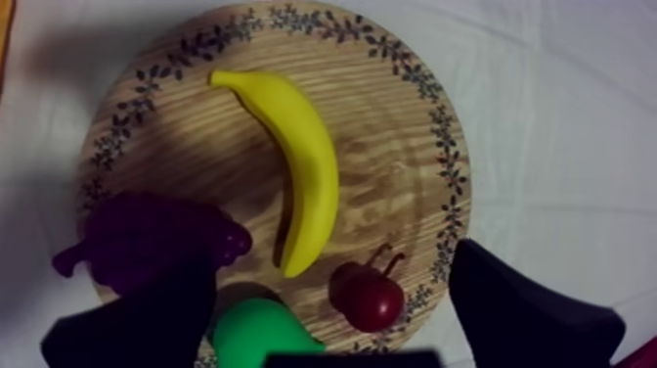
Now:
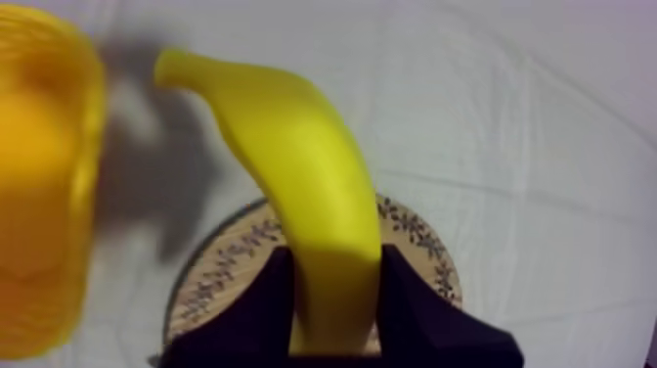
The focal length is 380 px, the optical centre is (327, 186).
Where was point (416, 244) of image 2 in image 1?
[402, 76]
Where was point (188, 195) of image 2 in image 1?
[111, 18]
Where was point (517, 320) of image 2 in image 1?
[540, 205]
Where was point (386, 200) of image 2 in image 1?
[357, 17]
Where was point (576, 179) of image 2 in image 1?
[597, 50]
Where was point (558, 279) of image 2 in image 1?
[585, 163]
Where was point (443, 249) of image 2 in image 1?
[438, 88]
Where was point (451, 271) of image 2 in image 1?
[452, 122]
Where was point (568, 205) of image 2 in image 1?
[591, 76]
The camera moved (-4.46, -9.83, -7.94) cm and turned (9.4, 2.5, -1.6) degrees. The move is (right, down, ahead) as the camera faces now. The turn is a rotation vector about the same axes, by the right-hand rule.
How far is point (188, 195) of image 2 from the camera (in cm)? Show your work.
Same point in image 1: (111, 18)
Lens distortion: too large to triangulate
Depth by eye ≈ 31.6 cm
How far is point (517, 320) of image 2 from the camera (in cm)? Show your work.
Same point in image 1: (540, 205)
Lens distortion: too large to triangulate
Depth by eye ≈ 46.3 cm
